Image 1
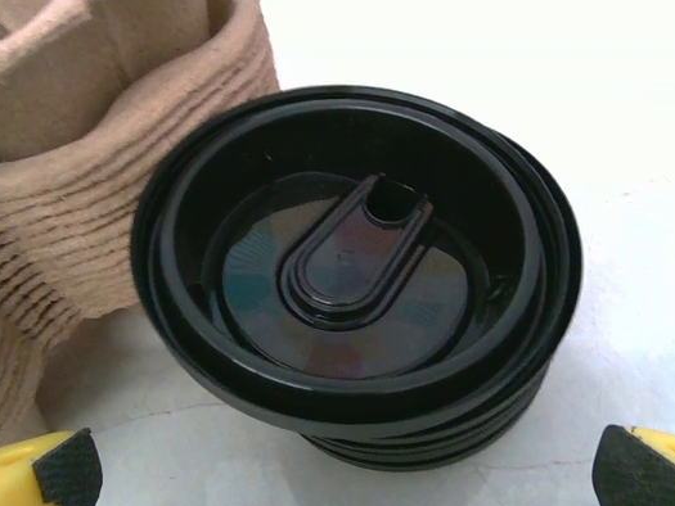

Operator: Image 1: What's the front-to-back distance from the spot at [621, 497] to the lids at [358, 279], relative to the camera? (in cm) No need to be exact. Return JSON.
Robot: {"result_cm": 3}
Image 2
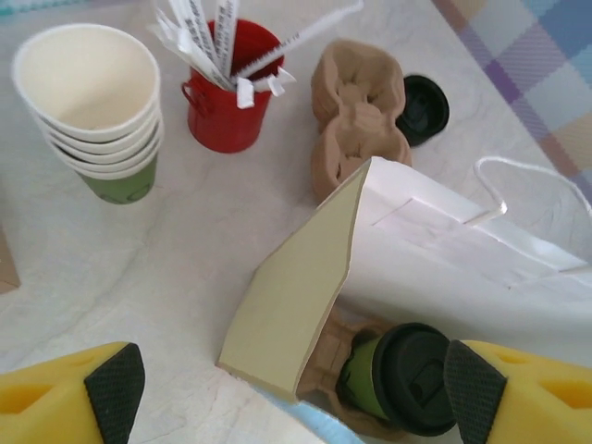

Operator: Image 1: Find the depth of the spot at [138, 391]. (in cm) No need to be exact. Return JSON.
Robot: {"result_cm": 17}
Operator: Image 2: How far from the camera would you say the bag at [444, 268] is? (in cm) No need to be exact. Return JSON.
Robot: {"result_cm": 24}
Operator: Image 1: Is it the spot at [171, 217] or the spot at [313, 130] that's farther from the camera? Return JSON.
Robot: {"result": "spot at [313, 130]"}
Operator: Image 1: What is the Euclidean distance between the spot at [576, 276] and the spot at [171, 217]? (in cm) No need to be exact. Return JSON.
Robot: {"result_cm": 9}
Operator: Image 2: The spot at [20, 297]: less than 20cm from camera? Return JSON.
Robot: {"result": false}
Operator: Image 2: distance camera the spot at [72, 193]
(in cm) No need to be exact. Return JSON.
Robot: {"result_cm": 38}
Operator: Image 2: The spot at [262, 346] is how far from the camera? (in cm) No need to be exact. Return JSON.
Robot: {"result_cm": 21}
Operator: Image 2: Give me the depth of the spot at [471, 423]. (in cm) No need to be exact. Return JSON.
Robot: {"result_cm": 8}
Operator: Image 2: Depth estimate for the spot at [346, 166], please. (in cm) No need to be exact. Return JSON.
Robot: {"result_cm": 43}
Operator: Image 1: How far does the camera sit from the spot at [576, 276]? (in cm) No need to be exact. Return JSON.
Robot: {"result_cm": 11}
